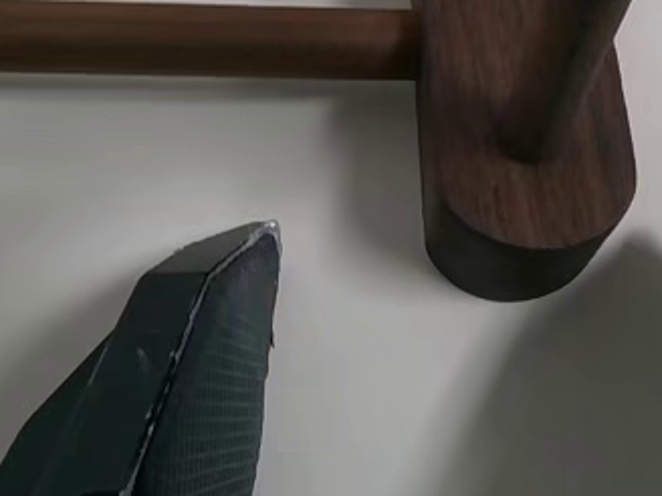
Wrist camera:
[request] Give the depth of the dish rack seen at 523,146 relative to the camera. I need it in inches. No need to be exact.
[reply] Around 4 inches.
[request] Tell me how far into the scene the spot at pixel 301,339 sits, measured from the camera. I need it in inches. No need to be exact.
[reply] 4 inches.
[request] does the spot at pixel 604,333 sit further than 2 inches away from the lens
[reply] yes
[request] For the spot at pixel 95,369 and the spot at pixel 376,156, whose distance to the camera is larger?
[reply] Probably the spot at pixel 376,156.
[request] I want to know how far the spot at pixel 287,404 is from the camera. I need it in inches. No need to be exact.
[reply] 4 inches or so.
[request] please estimate depth for the spot at pixel 291,454
I need it in inches. No need to be exact.
[reply] It's roughly 4 inches from the lens.
[request] What is the depth value of the spot at pixel 400,386, in inches? No need to be exact.
[reply] The camera is 4 inches from the spot at pixel 400,386.
